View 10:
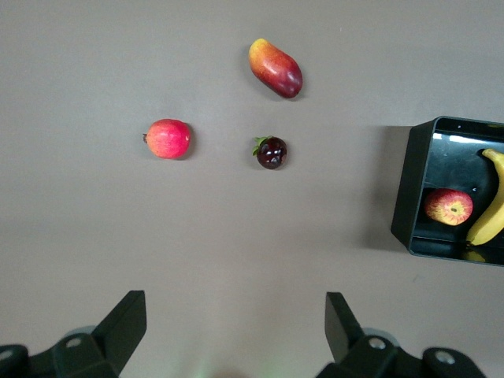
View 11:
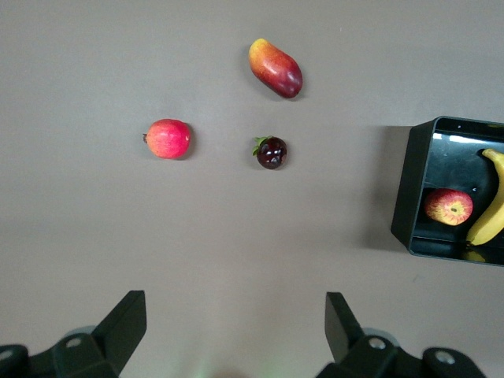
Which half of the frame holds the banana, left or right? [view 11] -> right
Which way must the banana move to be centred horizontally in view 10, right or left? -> left
